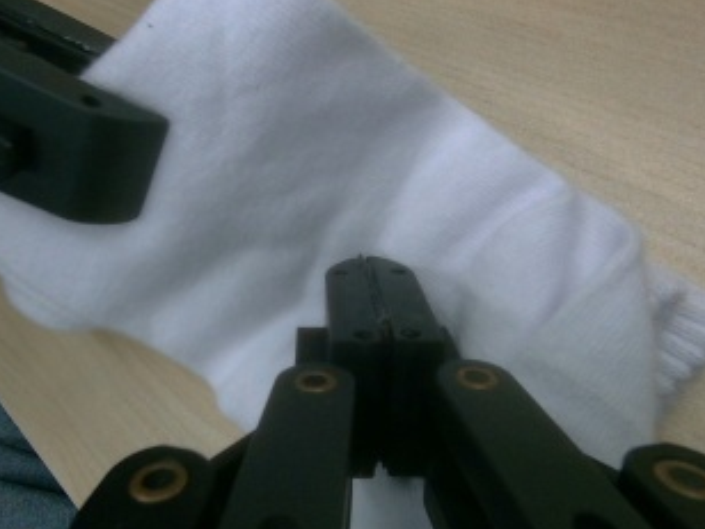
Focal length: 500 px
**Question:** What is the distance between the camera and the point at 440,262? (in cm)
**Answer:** 9.7

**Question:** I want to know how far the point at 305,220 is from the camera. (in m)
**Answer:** 0.103

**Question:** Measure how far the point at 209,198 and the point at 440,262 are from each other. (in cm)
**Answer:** 5.5

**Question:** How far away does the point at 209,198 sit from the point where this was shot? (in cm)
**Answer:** 11.3

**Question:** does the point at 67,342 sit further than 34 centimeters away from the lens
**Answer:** nope

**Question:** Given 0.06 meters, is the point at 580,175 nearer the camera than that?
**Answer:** nope

